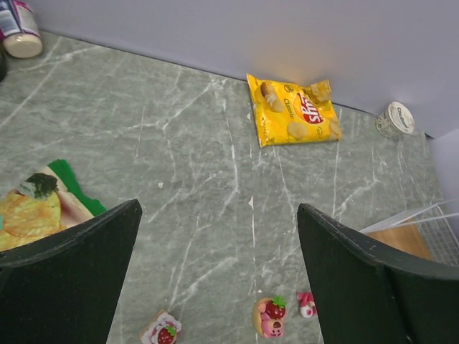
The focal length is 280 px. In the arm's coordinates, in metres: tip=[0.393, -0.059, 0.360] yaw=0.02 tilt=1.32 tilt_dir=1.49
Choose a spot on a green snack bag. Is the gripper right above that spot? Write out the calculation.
Green snack bag: pixel (36, 208)
Where the gripper would land: (142, 266)
Offset right in the image: about -0.145 m
Offset up in the image: about 0.053 m
Image right, in the arm's axes = (cos(yaw), sin(yaw)) = (cos(0.02), sin(0.02)) = (1.000, 0.020)
Image up, in the arm's axes = (-sin(yaw), cos(yaw)) = (-0.020, 1.000)
Move = offset right * image right + offset up * image up = -0.145 * (1.000, 0.020) + 0.053 * (-0.020, 1.000) = (-0.146, 0.050) m
Goal = tip + move = (0.393, -0.059) + (-0.146, 0.050) = (0.247, -0.009) m
Length of the move = sqrt((-0.146)^2 + 0.050^2) = 0.154 m
Lined up (within 0.02 m)? 0.154 >= 0.02, so no
